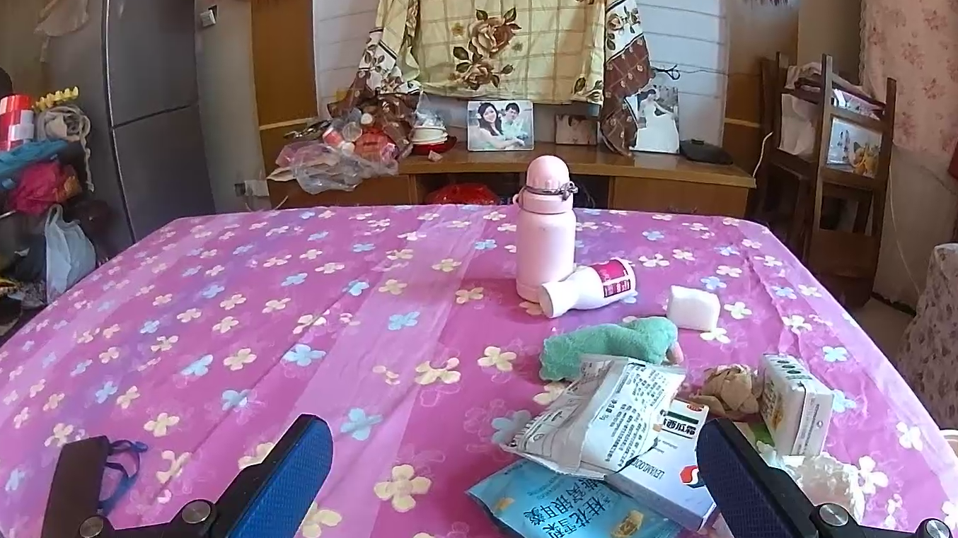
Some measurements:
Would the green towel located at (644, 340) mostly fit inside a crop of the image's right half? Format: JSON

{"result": "yes"}

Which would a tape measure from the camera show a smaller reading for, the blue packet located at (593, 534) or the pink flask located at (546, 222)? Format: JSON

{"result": "the blue packet"}

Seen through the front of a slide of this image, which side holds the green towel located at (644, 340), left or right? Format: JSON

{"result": "right"}

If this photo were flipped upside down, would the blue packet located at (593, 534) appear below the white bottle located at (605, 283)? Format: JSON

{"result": "no"}

